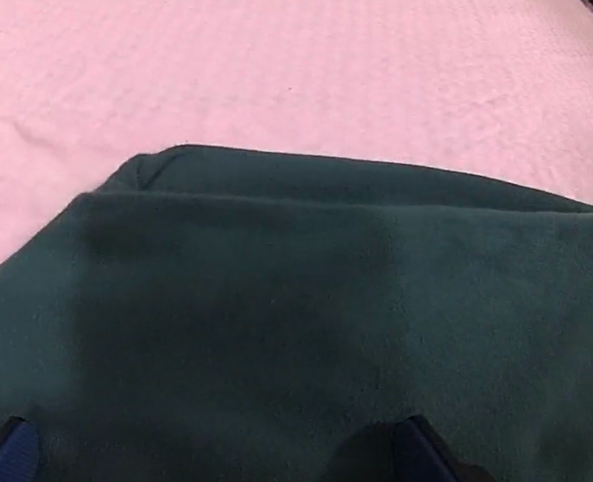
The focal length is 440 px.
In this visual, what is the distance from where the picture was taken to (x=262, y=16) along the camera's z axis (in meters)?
0.204

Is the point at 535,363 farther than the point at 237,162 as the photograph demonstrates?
No

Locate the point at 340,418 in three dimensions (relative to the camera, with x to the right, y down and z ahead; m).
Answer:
(0.012, 0.044, 0.104)

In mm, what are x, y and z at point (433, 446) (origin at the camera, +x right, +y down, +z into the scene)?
(34, 46, 90)

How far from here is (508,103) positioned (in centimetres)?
19.8

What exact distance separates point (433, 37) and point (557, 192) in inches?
4.14

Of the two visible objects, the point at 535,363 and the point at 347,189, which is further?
the point at 347,189

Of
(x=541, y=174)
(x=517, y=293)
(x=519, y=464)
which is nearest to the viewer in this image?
(x=519, y=464)

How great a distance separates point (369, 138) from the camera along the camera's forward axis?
170 mm

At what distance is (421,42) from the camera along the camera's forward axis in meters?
0.212

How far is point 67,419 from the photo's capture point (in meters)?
0.092

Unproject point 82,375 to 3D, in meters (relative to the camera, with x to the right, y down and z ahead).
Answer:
(-0.054, 0.034, 0.098)

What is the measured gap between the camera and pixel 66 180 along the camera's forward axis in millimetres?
144

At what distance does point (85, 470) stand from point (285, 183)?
0.351 feet

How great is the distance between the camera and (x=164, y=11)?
200 millimetres

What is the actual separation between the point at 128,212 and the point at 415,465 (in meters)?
0.106

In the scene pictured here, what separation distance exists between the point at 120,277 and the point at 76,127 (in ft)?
0.269

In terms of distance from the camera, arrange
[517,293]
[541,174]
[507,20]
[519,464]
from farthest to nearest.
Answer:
[507,20], [541,174], [517,293], [519,464]

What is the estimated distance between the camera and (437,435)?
0.310 feet

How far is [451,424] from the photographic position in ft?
0.352

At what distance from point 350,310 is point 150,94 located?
0.397ft

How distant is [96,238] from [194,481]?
0.074m

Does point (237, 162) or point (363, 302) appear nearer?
point (363, 302)
